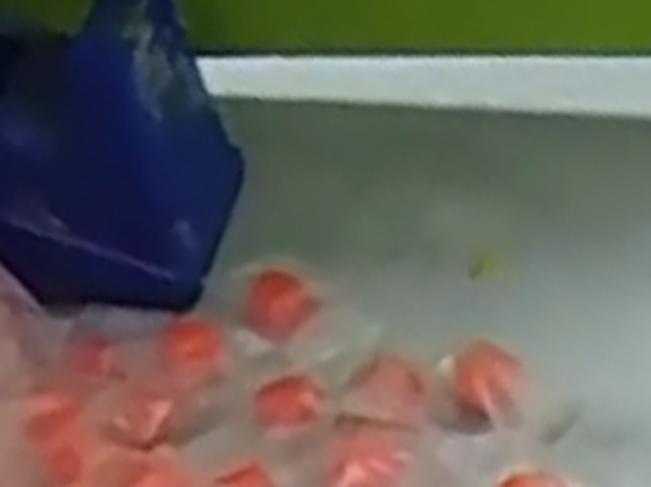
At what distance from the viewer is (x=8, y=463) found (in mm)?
524

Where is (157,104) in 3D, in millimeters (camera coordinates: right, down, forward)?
(-53, -44, 566)

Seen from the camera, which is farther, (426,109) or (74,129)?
(426,109)

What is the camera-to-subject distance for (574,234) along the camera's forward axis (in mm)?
596

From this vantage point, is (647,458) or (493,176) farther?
(493,176)

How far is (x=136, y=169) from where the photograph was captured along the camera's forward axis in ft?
1.868

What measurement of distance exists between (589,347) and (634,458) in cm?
4.6

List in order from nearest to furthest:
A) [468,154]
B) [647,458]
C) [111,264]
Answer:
[647,458] < [111,264] < [468,154]

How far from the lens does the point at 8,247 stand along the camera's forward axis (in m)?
0.594

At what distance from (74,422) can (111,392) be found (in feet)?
0.056

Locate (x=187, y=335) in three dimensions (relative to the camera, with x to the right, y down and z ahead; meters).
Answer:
(-0.044, 0.029, 0.568)

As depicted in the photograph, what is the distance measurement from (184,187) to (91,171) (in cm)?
3.2

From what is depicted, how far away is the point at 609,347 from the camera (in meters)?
0.560

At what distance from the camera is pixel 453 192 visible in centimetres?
63.0

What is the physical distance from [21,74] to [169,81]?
0.053m

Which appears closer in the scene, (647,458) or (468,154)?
(647,458)

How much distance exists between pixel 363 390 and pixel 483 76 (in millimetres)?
170

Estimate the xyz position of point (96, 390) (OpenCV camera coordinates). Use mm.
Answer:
(-70, 45, 552)

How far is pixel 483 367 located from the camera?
0.541 meters

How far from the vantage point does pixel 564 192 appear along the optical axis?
615mm

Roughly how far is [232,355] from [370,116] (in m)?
0.147

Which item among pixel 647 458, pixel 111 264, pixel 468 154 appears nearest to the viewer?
pixel 647 458

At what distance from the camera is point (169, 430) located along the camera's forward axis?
1.771 feet
